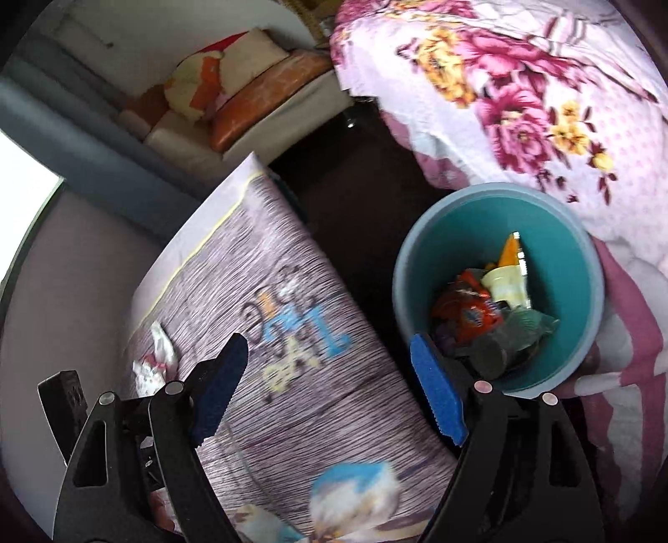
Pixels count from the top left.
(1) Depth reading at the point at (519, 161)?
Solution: Approximately 22.4cm
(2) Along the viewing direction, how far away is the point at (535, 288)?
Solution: Approximately 30.5cm
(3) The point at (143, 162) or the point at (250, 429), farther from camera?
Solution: The point at (143, 162)
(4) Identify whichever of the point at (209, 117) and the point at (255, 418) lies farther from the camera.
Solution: The point at (209, 117)
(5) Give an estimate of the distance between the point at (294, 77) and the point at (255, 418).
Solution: Approximately 115.0cm
